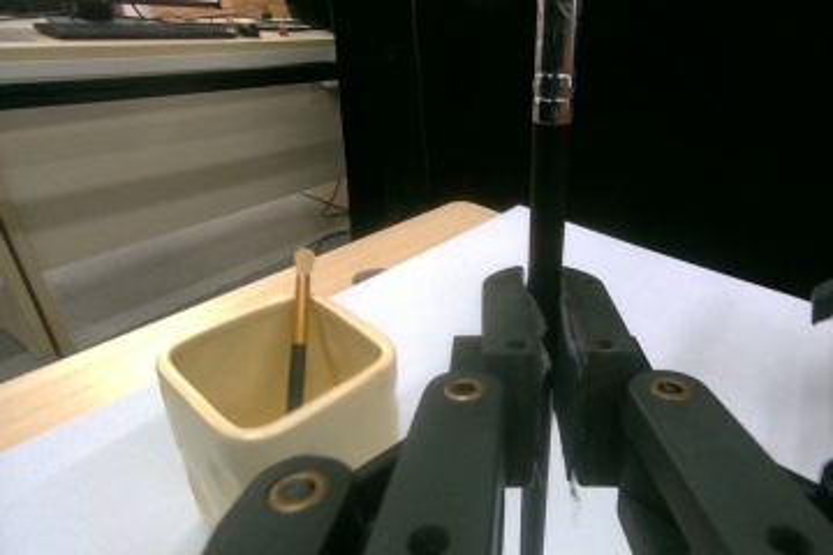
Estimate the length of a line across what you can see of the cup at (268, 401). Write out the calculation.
Real size ≈ 9.9 cm
Endpoints: (177, 439), (393, 350)
Apparent size = √((393 - 177)² + (439 - 350)²) = 234 px
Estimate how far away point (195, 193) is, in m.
1.44
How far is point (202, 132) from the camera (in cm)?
139.4
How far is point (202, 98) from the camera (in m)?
1.36
